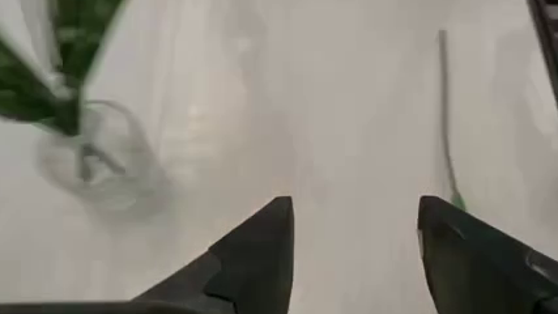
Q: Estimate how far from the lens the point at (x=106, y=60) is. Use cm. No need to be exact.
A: Approximately 43 cm.
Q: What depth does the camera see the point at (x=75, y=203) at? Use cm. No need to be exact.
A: Approximately 37 cm.
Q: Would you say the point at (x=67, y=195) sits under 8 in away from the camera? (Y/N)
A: N.
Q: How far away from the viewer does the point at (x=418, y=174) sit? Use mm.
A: Approximately 386 mm.
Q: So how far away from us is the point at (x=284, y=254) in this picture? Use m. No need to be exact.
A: Approximately 0.09 m.
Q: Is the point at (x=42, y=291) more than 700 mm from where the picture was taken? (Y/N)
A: N.
